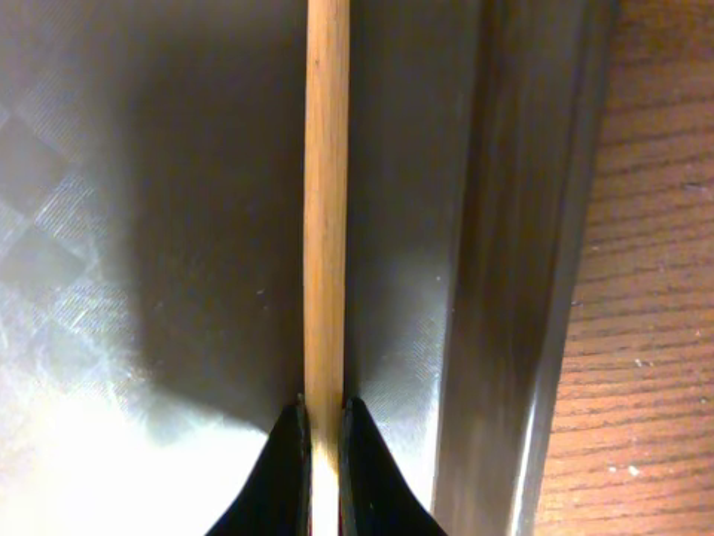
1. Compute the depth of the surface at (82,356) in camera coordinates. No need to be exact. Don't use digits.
Nine centimetres.
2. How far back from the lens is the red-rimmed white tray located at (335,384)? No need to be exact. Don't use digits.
Not in frame.
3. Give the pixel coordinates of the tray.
(6,209)
